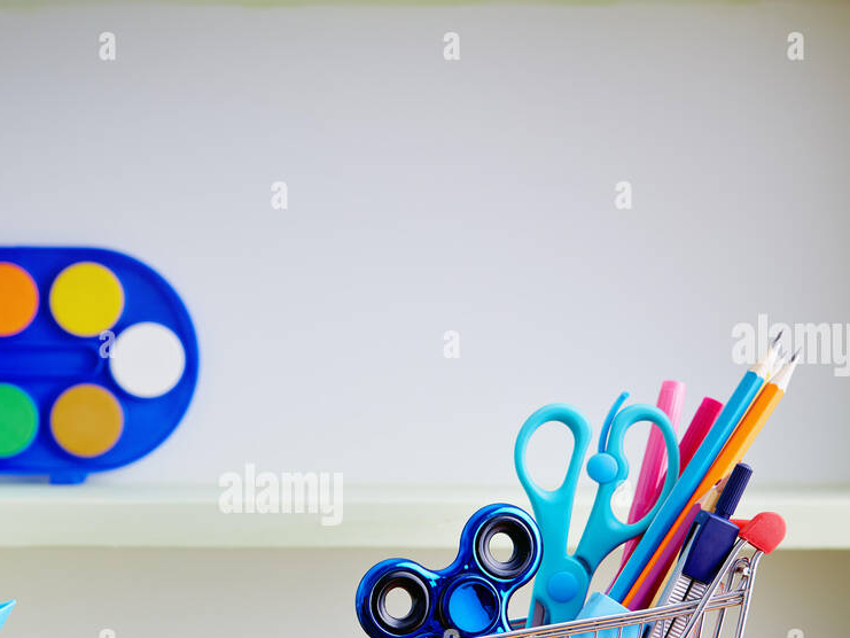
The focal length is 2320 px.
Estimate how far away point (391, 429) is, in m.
1.071
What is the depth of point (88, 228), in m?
1.068
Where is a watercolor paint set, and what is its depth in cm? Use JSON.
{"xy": [22, 360], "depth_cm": 106.1}
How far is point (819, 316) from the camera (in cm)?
106.5
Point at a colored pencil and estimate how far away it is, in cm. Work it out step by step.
Location: (709, 482)
Edges: (629, 608), (796, 353)
Span in pixels = sqrt((796 - 629)**2 + (608 - 353)**2) = 305 px
True span ~ 11.2 cm
Depth = focal length * true span / span in pixels = 2320 * 11.2 / 305 = 85.2 cm
